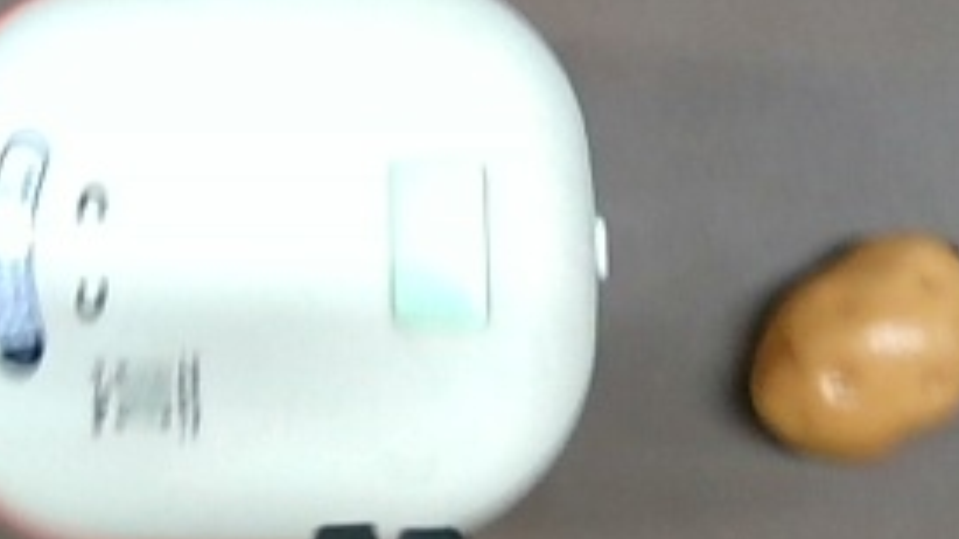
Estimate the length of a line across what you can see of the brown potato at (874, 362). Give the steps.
Real size ~ 6.6 cm
Edges: (824, 267), (914, 437)
Apparent size = sqrt((914 - 824)**2 + (437 - 267)**2) = 192 px
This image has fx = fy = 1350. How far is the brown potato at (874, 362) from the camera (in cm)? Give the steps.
Distance = focal length * real size / apparent size = 1350 * 6.6 / 192 = 46.4 cm
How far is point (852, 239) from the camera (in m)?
0.527
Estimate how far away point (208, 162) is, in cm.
36.2
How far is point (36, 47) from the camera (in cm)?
37.2
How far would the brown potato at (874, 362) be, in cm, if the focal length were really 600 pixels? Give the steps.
Distance = focal length * real size / apparent size = 600 * 6.6 / 192 = 20.6 cm
